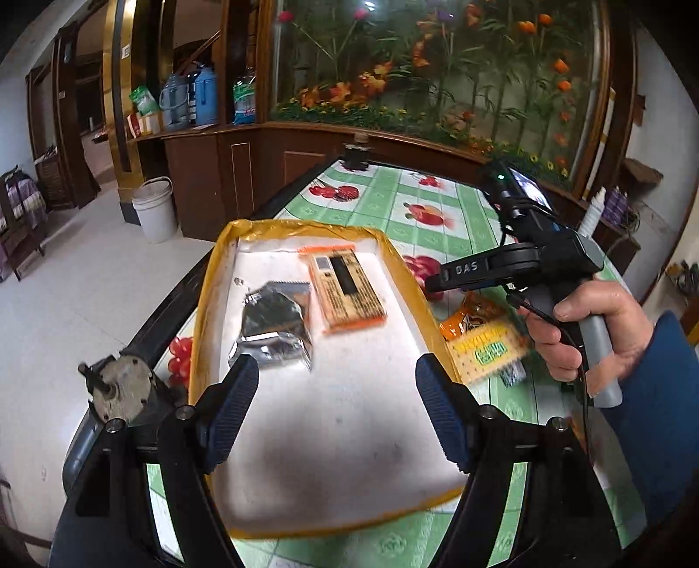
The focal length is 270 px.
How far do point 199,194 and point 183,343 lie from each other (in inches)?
58.75

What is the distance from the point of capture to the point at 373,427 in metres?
0.186

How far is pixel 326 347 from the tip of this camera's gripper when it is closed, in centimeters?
10.9

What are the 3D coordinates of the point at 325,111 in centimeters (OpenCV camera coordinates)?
(-5.6, -88.8, 115.9)

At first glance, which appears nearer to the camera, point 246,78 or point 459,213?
point 459,213

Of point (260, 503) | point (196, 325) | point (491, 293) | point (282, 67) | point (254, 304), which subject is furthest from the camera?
point (282, 67)

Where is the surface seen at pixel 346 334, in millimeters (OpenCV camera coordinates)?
(9, 45, 250)

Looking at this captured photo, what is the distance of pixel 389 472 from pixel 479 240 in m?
0.395

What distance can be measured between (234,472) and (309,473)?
53 millimetres

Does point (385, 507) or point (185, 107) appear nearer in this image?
point (385, 507)

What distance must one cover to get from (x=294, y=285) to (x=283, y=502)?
0.657 ft

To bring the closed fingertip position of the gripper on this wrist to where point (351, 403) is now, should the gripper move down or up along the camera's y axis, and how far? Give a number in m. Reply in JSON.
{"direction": "down", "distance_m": 0.058}

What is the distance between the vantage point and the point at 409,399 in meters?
0.205

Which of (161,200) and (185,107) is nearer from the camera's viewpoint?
(185,107)

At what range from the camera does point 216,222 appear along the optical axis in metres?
1.515

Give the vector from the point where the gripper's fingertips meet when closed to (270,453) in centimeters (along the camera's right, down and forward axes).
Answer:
(-4.7, 8.4, 3.1)

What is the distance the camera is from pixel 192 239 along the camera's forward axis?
165.1 centimetres

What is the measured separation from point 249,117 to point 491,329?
1.502 metres

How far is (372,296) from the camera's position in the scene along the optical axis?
0.264 meters

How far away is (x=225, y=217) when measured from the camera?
1483mm

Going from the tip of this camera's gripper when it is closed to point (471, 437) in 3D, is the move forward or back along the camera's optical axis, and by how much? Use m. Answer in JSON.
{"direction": "back", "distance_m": 0.067}

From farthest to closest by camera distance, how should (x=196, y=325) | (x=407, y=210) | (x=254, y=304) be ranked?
(x=407, y=210) > (x=254, y=304) > (x=196, y=325)

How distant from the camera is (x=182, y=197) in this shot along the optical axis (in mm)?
1446

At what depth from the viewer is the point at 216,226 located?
1535 millimetres

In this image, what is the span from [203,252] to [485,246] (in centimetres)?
158.4

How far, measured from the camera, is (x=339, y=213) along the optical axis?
1.419 ft

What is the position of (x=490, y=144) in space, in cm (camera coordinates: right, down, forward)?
(79.0, -72.5, 107.3)
